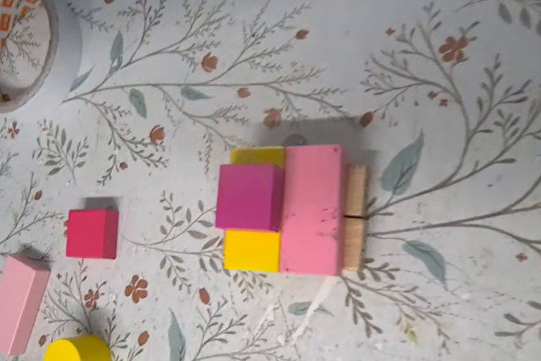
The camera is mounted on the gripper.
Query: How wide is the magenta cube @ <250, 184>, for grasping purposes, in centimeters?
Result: Around 3.2 centimeters
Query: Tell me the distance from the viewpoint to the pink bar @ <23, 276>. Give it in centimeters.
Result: Around 34.2 centimeters
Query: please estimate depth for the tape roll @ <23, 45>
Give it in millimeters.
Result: Around 384 millimeters
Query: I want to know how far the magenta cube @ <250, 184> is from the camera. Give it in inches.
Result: Around 9.6 inches
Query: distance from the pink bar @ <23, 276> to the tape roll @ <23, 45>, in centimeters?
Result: Around 16.9 centimeters
